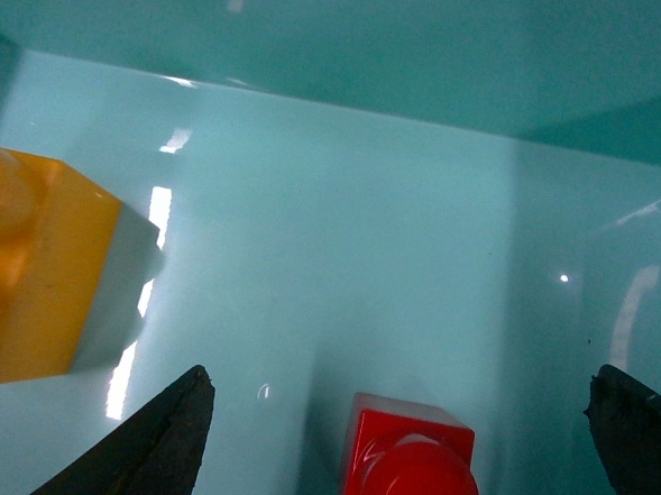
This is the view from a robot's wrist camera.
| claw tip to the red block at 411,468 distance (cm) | 2.2 |
